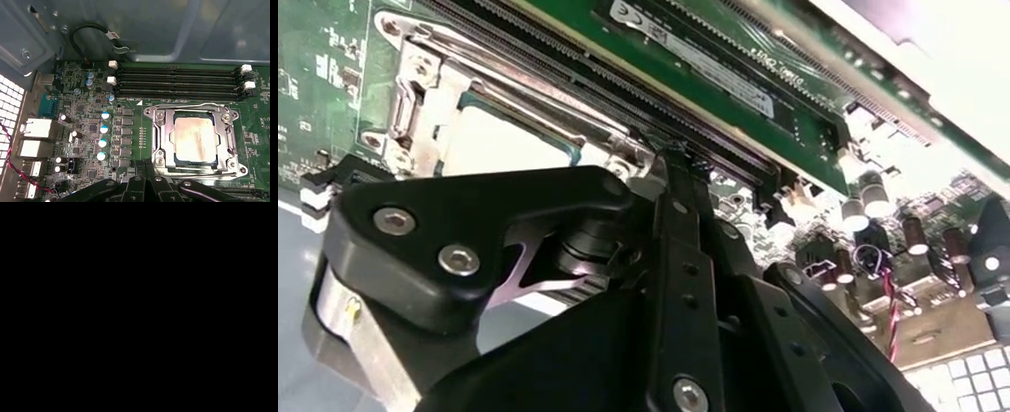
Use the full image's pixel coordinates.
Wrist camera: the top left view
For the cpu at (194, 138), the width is 40 mm.
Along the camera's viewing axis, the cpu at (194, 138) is 166 mm out.
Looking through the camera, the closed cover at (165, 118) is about 176 mm away.
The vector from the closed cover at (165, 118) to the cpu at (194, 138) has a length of 35 mm.
